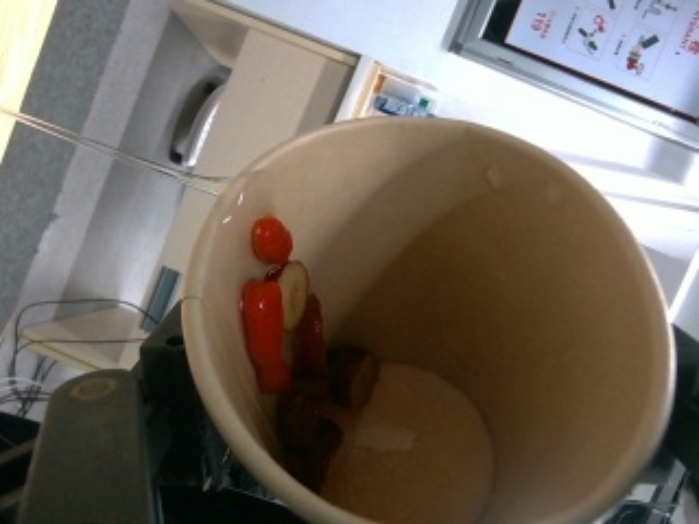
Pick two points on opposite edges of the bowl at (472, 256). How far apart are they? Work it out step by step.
Physical span: about 7.2 cm
Opposite edges: (184, 319), (665, 319)
Apparent span = 665 - 184 = 481 px
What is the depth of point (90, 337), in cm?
150.3
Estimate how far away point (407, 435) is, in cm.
13.2
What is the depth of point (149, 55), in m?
1.528
